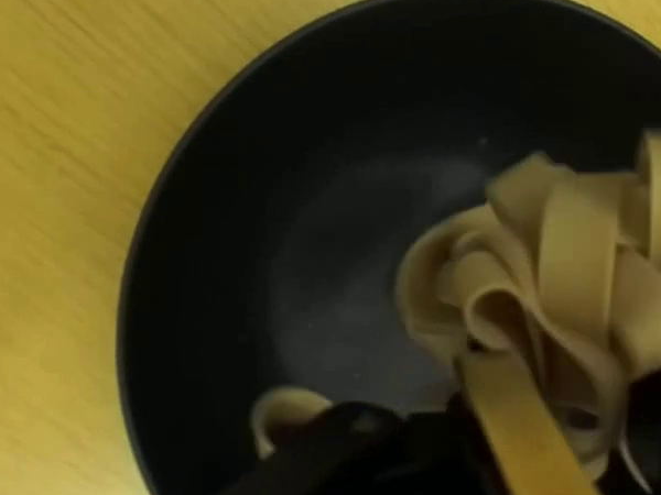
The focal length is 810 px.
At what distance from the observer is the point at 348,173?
243 millimetres

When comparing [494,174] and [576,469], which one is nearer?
[576,469]

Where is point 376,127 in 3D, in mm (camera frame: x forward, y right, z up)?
(235, 14, 35)

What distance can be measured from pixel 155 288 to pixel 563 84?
12.0cm

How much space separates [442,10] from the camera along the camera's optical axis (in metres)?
0.195

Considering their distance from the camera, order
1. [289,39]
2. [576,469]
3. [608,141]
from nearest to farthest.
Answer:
[576,469] → [289,39] → [608,141]

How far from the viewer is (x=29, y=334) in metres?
0.242

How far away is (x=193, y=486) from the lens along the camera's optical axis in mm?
199

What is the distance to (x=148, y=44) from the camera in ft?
0.770

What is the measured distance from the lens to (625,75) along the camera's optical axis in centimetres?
20.3

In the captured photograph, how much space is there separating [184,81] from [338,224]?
60 millimetres

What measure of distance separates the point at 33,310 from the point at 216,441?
0.222 feet

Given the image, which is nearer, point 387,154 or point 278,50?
point 278,50

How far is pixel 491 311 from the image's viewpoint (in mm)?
131

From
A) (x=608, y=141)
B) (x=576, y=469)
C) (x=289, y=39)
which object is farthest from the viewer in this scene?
(x=608, y=141)

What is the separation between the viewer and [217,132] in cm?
20.1

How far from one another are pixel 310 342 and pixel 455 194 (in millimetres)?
64

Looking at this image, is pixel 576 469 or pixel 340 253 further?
pixel 340 253

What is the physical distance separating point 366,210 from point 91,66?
0.087 m

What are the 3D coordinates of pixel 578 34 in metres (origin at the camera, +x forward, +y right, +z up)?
(0.197, 0.062, 0.053)

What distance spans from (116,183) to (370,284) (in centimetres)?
8.0

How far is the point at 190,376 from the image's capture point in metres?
0.217

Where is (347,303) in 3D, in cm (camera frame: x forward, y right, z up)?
(24.9, 0.6, -1.7)
